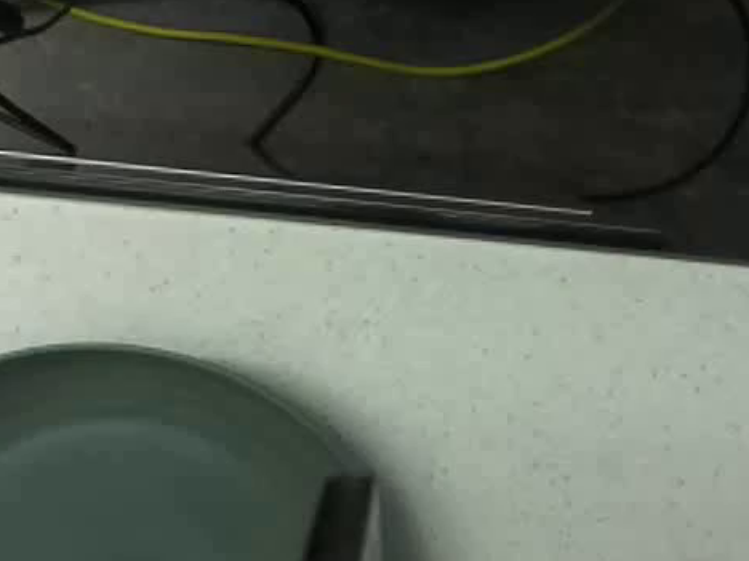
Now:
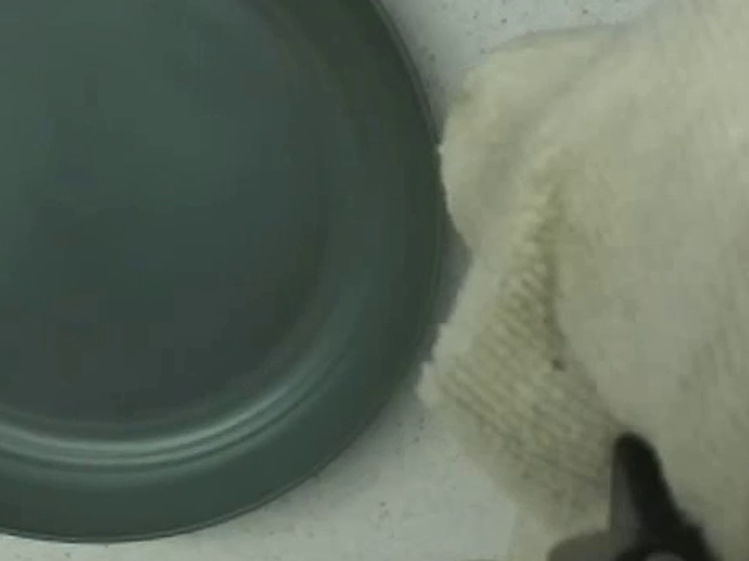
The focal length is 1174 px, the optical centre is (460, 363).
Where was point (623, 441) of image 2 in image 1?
moved
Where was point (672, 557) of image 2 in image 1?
on the gripper
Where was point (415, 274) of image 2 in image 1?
out of view
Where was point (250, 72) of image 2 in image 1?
[248, 503]
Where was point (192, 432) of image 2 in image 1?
out of view
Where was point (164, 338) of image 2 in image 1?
out of view
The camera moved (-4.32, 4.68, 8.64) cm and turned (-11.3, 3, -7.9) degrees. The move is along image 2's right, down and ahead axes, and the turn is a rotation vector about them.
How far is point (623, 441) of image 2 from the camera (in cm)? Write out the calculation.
Match in image 1: it moved, so can't triangulate
Estimated depth: about 16.5 cm
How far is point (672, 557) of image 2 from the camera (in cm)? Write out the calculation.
Match in image 1: it moves with the camera, so can't triangulate
Estimated depth: about 12.9 cm
